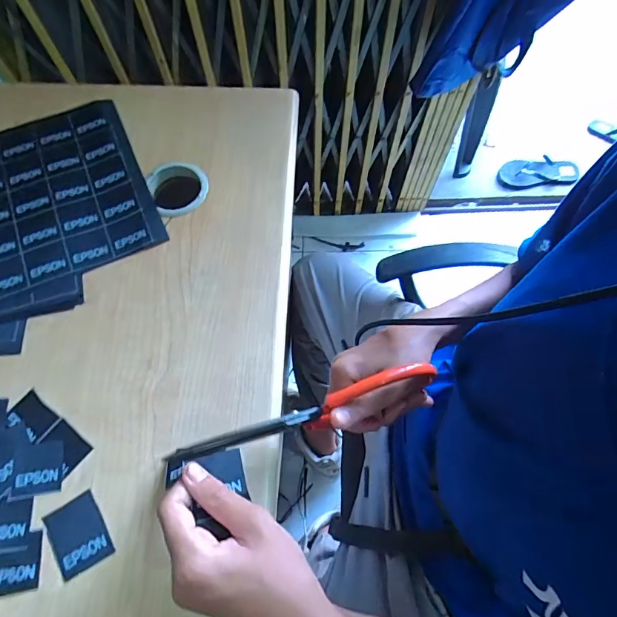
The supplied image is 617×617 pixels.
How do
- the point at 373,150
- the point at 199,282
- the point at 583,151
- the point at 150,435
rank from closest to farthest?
the point at 150,435, the point at 199,282, the point at 373,150, the point at 583,151

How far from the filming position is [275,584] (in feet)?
0.774

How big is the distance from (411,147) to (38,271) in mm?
925

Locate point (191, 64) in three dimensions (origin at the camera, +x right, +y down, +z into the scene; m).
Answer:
(-0.236, -0.493, 0.837)

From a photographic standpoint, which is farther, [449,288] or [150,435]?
[449,288]

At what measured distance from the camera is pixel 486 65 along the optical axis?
740 mm

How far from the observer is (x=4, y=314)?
1.248 ft

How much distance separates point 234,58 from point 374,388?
81.2cm

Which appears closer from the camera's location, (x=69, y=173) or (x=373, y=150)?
(x=69, y=173)

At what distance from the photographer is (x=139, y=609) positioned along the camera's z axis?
29.6 centimetres

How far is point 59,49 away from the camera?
81.7cm

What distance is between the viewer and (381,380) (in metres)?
0.305

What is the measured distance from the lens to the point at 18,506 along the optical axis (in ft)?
1.057

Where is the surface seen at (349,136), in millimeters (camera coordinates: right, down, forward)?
(101, -423, 1019)

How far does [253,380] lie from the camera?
0.363 metres

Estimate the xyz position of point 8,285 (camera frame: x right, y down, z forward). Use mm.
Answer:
(-282, -22, 389)

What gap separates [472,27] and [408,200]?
59.9 centimetres

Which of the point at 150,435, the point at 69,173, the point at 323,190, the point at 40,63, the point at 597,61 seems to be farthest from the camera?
the point at 597,61

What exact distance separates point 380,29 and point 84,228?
0.641 m

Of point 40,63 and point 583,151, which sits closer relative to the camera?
point 40,63

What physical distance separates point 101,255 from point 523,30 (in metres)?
0.726

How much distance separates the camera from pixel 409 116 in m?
0.961

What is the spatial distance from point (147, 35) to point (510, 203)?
1096 millimetres
